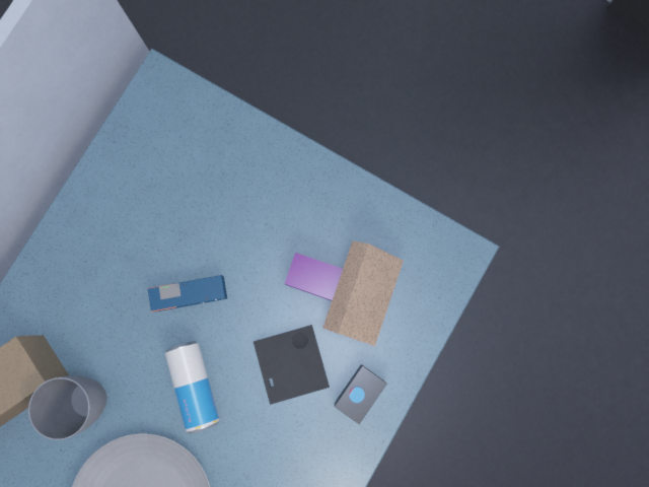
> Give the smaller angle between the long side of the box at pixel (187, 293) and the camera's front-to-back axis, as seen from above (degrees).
~80°.
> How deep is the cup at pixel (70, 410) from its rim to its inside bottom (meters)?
~0.114 meters.
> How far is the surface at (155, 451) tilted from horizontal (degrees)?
~23°.
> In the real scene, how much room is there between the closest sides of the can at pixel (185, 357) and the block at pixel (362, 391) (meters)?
~0.179 meters.
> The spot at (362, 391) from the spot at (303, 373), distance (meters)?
~0.101 meters.
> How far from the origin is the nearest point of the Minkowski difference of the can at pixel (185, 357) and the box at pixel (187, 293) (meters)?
~0.057 meters.
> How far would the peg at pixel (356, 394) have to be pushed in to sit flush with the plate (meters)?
~0.007 meters.
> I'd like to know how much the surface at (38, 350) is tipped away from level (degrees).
~90°.
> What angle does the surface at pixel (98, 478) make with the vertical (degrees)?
~67°.
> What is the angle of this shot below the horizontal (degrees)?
~83°.
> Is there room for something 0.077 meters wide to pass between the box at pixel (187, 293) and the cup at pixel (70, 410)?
Yes.
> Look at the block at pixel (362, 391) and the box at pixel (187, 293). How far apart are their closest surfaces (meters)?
~0.236 meters.
